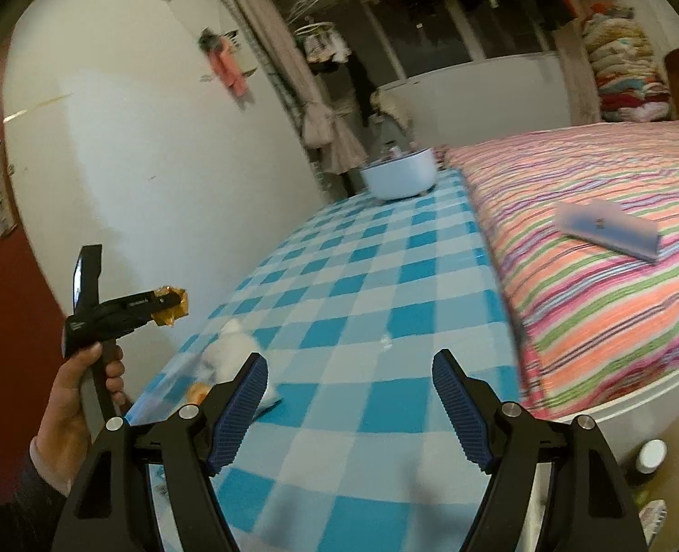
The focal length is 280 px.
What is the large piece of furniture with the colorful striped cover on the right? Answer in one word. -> Bed
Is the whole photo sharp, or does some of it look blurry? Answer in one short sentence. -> Some of it looks soft and blurry.
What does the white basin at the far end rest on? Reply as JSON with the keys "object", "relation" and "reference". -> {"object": "white basin", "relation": "on", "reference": "table with a checked cloth"}
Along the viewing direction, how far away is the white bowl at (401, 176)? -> about 27.7 inches
